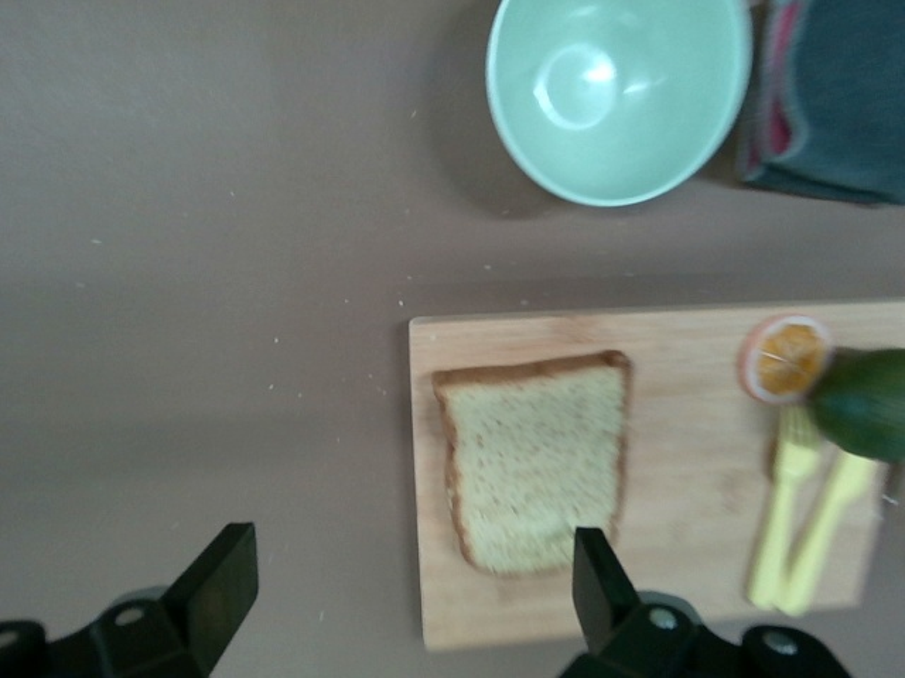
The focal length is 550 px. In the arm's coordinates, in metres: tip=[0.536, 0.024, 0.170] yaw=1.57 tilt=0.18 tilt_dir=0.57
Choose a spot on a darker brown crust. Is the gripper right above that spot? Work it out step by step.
Darker brown crust: at (444, 380)
Where the gripper would land: (406, 370)
Error right in the image ≈ 0.022 m
Error up in the image ≈ -0.004 m
Image right, in the arm's axes = (cos(yaw), sin(yaw)) = (cos(1.57), sin(1.57)) = (0.001, 1.000)
Image up, in the arm's axes = (-sin(yaw), cos(yaw)) = (-1.000, 0.001)
Move = error right × image right + error up × image up = 0.022 × (0.001, 1.000) + (-0.004) × (-1.000, 0.001) = (0.004, 0.022) m
New position = tip + move = (0.536, 0.024) + (0.004, 0.022) = (0.540, 0.046) m
Length of the move = √(0.004² + 0.022²) = 0.022 m
Lined up (within 0.02 m)? 0.022 ≥ 0.02, so no
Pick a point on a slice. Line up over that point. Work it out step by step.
Slice: at (535, 430)
Where the gripper would land: (406, 370)
Error right in the image ≈ 0.074 m
Error up in the image ≈ -0.036 m
Image right, in the arm's axes = (cos(yaw), sin(yaw)) = (cos(1.57), sin(1.57)) = (0.001, 1.000)
Image up, in the arm's axes = (-sin(yaw), cos(yaw)) = (-1.000, 0.001)
Move = error right × image right + error up × image up = 0.074 × (0.001, 1.000) + (-0.036) × (-1.000, 0.001) = (0.036, 0.074) m
New position = tip + move = (0.536, 0.024) + (0.036, 0.074) = (0.572, 0.098) m
Length of the move = √(0.036² + 0.074²) = 0.082 m
Lined up before the move (within 0.02 m)? 0.082 ≥ 0.02, so no
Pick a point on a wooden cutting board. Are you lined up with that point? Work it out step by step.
Wooden cutting board: at (699, 437)
Where the gripper would land: (406, 370)
Error right in the image ≈ 0.187 m
Error up in the image ≈ -0.054 m
Image right, in the arm's axes = (cos(yaw), sin(yaw)) = (cos(1.57), sin(1.57)) = (0.001, 1.000)
Image up, in the arm's axes = (-sin(yaw), cos(yaw)) = (-1.000, 0.001)
Move = error right × image right + error up × image up = 0.187 × (0.001, 1.000) + (-0.054) × (-1.000, 0.001) = (0.054, 0.187) m
New position = tip + move = (0.536, 0.024) + (0.054, 0.187) = (0.590, 0.211) m
Length of the move = √(0.054² + 0.187²) = 0.195 m
Lined up (within 0.02 m)? 0.195 ≥ 0.02, so no
